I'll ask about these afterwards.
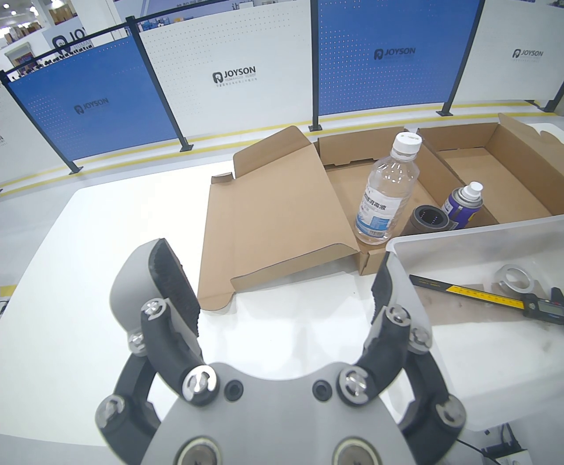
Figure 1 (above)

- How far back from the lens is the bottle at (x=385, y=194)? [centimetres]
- ~28.9 cm
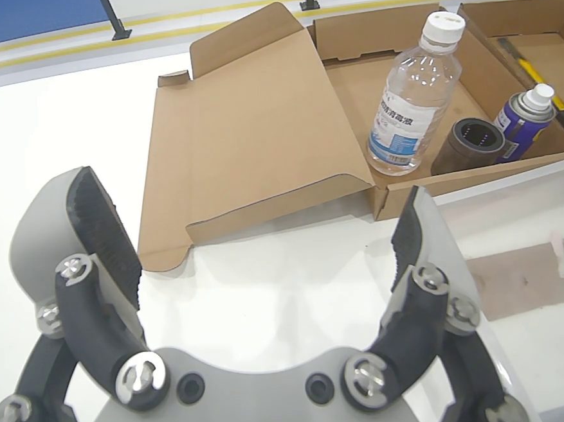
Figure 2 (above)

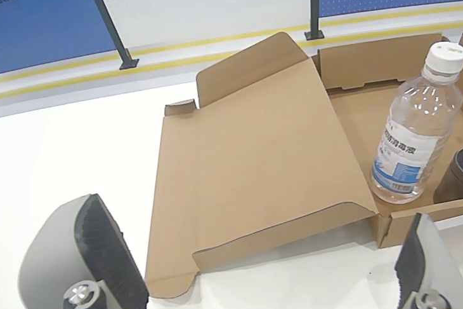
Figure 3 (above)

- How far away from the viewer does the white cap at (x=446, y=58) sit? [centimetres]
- ~24.2 cm
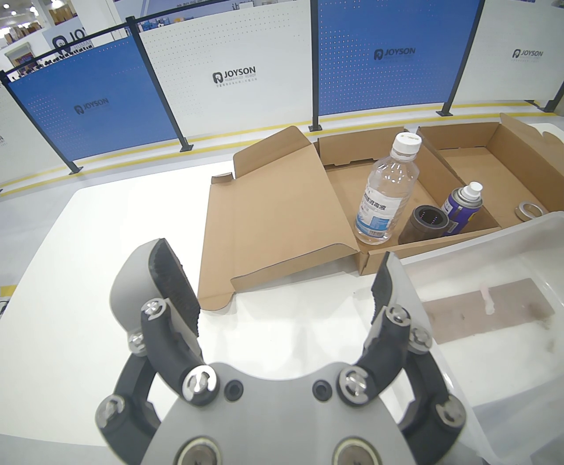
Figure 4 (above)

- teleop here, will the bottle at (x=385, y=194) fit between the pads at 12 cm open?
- Yes
